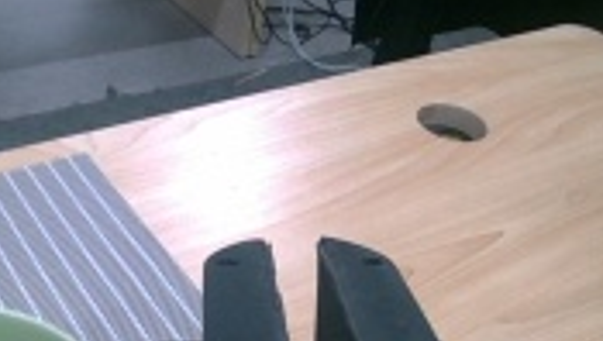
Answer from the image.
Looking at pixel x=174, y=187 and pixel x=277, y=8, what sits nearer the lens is pixel x=174, y=187.
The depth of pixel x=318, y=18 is 2.16 m.
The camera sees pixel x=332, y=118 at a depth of 0.52 m.
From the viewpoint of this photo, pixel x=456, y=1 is 1.75 m away.
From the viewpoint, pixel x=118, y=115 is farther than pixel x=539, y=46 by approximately 0.91 m.
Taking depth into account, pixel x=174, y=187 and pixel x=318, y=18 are 1.78 m apart.
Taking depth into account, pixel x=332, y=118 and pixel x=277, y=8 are 1.64 m apart.
